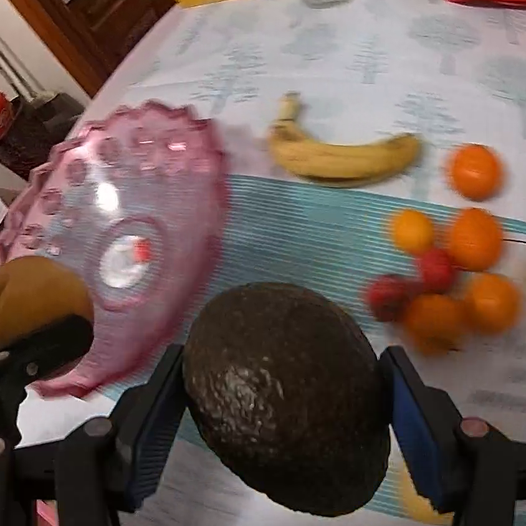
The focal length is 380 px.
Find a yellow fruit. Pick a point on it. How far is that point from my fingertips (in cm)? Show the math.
Where the fingertips would meet: at (288, 356), depth ~ 12.9 cm
Yellow fruit: at (409, 229), depth ~ 25.5 cm
Ahead = object depth - fingertip depth = 25.5 - 12.9 = 12.6 cm
Right of the fingertips ~ 8.5 cm
Down from the fingertips ~ -5.2 cm
Distance = sqrt(ahead**2 + right**2 + down**2) = sqrt(12.6**2 + 8.5**2 + (-5.2)**2) = 16.1 cm
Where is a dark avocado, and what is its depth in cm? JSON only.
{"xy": [282, 375], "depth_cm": 9.0}
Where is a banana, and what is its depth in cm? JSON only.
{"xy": [326, 164], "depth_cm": 29.4}
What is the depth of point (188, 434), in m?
0.262
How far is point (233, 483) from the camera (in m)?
0.237
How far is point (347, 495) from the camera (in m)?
0.093
